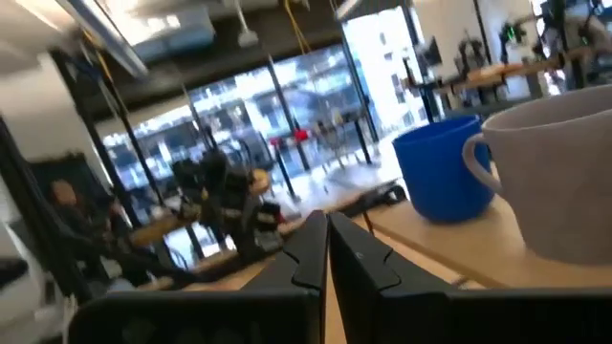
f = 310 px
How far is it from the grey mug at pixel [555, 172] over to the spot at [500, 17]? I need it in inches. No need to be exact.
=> 184
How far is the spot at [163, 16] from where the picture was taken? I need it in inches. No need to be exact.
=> 145
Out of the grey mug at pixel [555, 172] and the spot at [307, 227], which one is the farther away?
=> grey mug at pixel [555, 172]
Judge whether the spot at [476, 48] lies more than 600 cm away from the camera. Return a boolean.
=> false
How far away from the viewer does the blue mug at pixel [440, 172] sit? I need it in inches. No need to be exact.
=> 11
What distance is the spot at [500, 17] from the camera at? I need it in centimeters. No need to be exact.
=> 380
